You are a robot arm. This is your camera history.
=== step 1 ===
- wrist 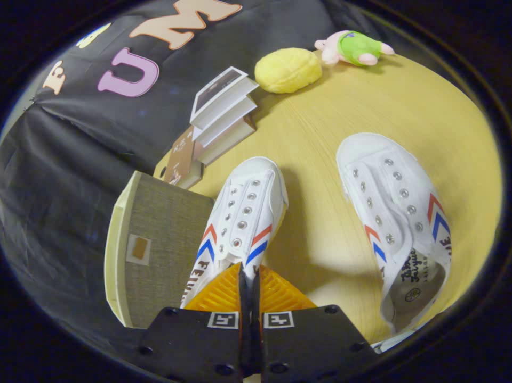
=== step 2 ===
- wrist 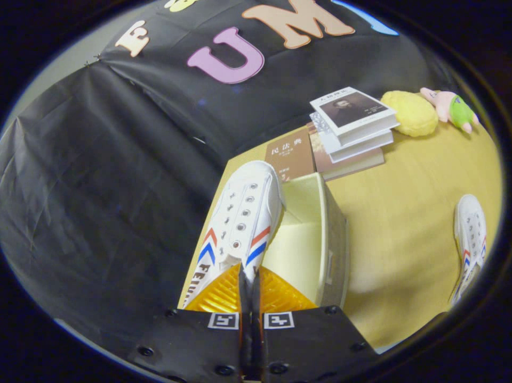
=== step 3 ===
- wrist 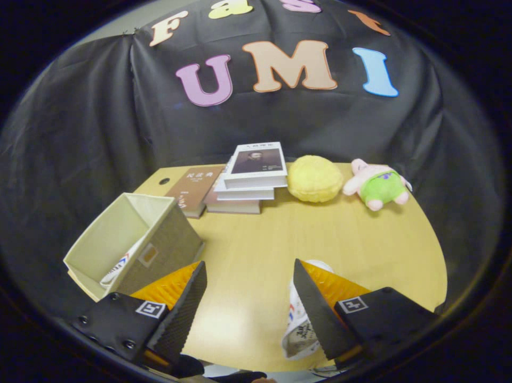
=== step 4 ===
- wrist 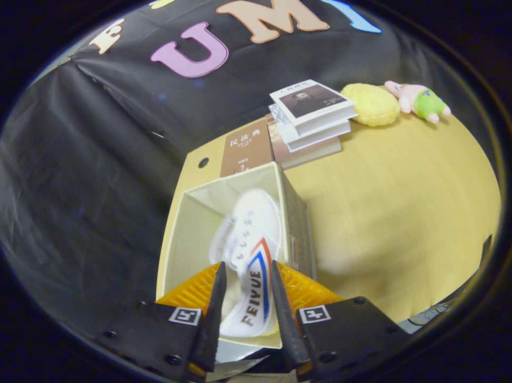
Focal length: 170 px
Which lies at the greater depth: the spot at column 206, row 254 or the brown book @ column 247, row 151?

brown book @ column 247, row 151

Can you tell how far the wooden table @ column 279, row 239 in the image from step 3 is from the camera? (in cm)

40.5

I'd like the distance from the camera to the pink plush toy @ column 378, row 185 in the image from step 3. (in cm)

39.8

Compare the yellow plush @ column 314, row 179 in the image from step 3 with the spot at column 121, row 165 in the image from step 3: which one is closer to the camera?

yellow plush @ column 314, row 179 in the image from step 3

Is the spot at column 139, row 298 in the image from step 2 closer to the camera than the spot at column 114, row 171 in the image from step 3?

yes

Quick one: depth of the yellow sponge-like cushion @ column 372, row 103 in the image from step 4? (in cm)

31.0

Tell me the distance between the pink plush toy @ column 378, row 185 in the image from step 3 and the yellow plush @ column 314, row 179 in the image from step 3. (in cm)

18.6

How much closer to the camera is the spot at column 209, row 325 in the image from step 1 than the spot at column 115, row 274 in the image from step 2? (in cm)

40.9

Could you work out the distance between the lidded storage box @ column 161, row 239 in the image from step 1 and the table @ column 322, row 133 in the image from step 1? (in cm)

30.5

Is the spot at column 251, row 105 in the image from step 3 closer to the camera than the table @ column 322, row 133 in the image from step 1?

no

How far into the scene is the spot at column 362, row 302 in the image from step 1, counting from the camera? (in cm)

13.0

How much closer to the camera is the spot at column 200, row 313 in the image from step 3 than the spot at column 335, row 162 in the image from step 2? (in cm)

13.3

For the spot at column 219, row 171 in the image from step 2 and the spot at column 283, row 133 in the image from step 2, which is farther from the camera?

spot at column 219, row 171 in the image from step 2

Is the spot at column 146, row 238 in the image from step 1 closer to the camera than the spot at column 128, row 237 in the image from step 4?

yes

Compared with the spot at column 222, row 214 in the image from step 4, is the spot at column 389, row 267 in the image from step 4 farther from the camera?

no

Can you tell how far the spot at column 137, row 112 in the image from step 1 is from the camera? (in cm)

67.2

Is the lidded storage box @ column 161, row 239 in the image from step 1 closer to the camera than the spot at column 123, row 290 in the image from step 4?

yes

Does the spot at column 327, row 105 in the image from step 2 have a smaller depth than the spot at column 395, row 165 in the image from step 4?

no

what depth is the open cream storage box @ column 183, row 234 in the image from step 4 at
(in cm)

28.6

